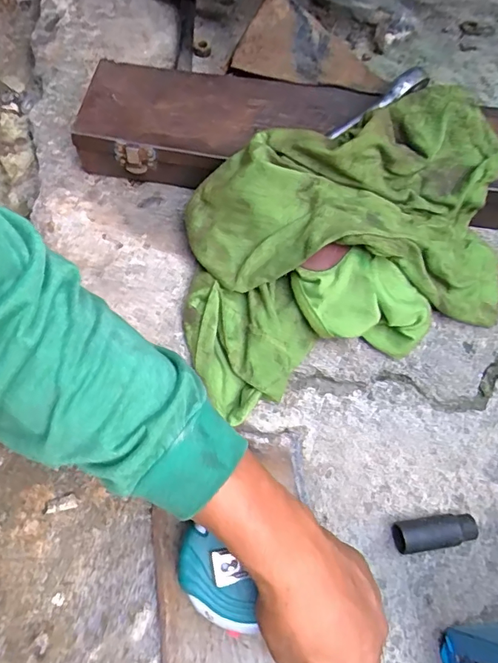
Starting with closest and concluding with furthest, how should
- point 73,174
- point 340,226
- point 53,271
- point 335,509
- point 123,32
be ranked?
point 53,271, point 340,226, point 335,509, point 73,174, point 123,32

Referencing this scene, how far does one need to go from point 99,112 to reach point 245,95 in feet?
0.464

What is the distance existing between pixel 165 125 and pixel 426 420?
0.368 meters

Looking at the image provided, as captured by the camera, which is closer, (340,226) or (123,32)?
(340,226)

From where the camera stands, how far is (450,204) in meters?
0.421

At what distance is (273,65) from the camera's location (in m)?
0.462

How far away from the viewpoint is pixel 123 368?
26.7 cm

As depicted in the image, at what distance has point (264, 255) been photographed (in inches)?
15.73

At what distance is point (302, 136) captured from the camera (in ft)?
1.258

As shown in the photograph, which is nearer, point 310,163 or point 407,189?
point 310,163

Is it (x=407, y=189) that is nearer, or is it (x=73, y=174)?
(x=407, y=189)

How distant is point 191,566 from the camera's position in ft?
1.083

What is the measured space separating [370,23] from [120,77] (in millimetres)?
323

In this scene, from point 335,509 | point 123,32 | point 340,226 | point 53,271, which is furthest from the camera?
point 123,32

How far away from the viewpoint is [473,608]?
0.384 meters

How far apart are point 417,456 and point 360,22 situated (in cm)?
51.7

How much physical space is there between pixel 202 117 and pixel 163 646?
459mm

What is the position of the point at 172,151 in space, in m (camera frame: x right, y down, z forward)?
(-0.070, -0.164, 0.430)

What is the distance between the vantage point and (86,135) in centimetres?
43.0

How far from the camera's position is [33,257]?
0.830 ft

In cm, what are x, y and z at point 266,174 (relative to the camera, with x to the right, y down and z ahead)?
(1.4, -12.7, 38.1)

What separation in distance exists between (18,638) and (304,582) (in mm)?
243

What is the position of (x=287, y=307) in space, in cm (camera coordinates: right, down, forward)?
(3.3, -2.0, 39.9)
